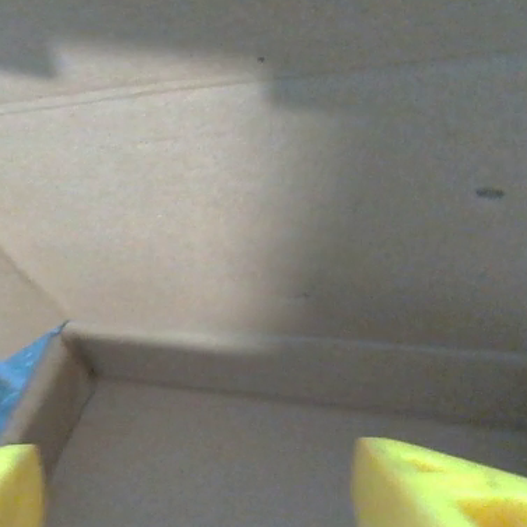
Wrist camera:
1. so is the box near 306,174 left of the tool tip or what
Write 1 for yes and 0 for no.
0
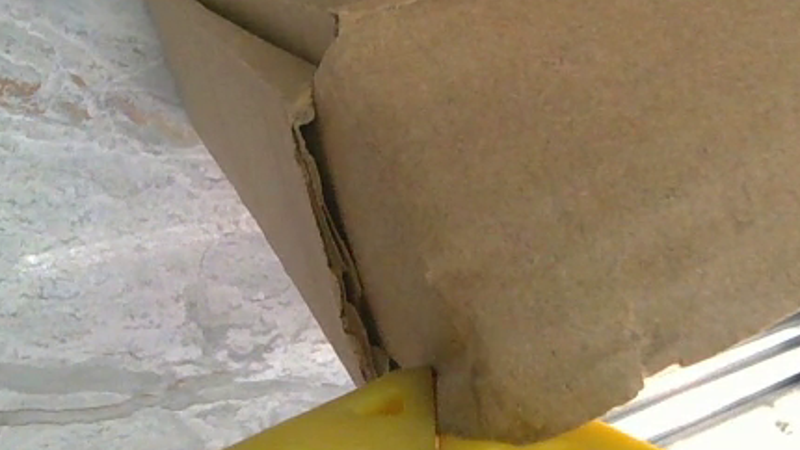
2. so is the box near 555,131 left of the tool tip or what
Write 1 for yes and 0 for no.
0
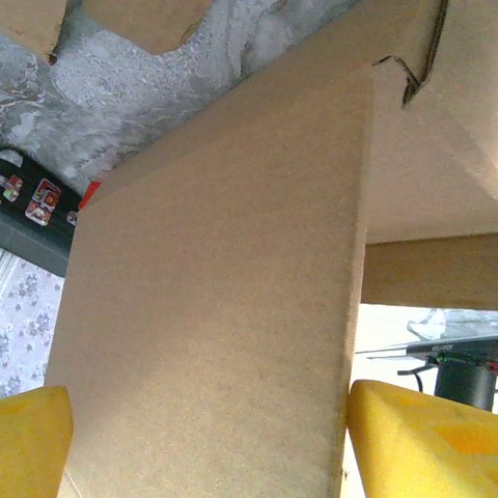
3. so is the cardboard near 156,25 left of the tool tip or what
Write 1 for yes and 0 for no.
1
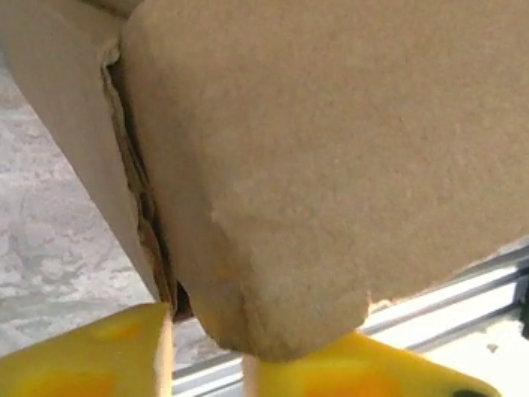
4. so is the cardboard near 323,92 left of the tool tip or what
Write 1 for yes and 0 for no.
0
